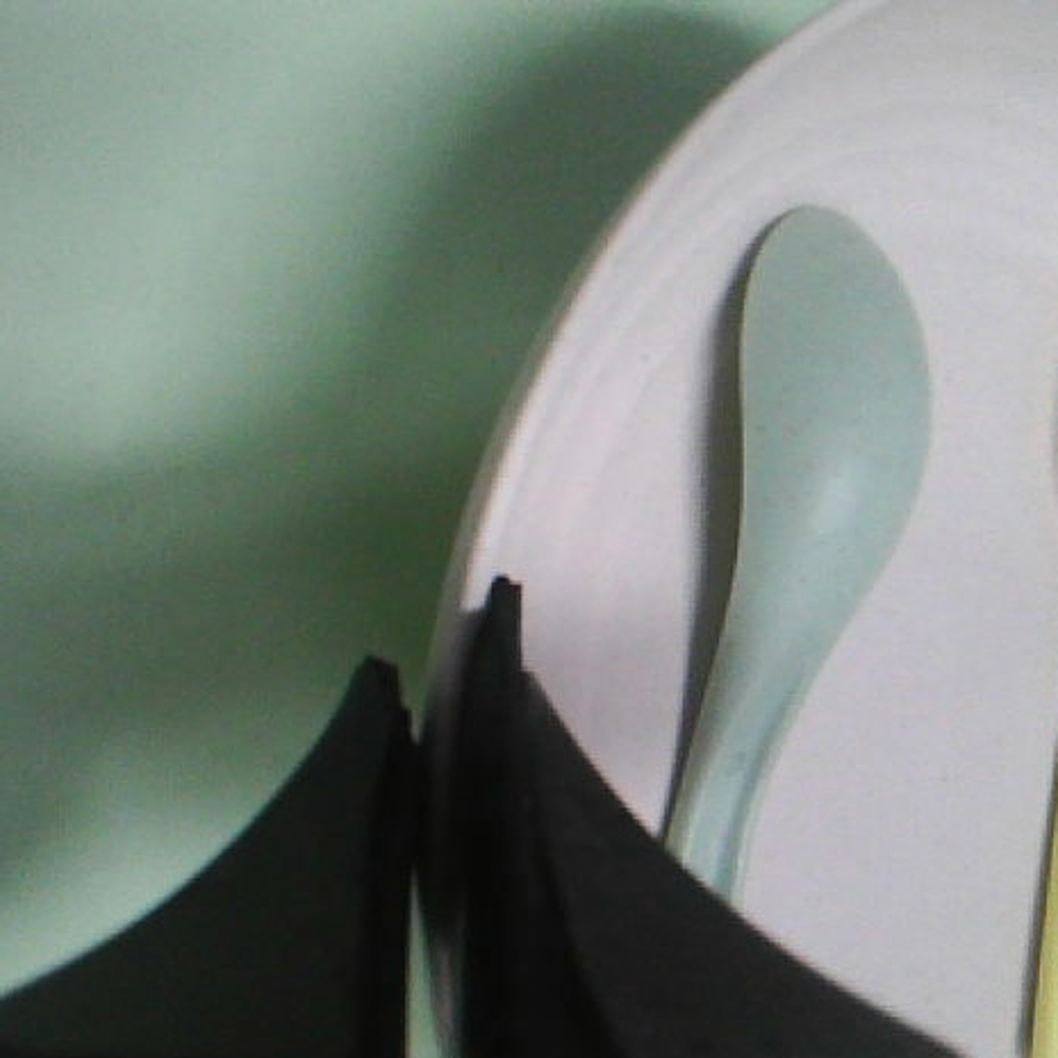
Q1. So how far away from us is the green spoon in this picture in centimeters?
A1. 17.0

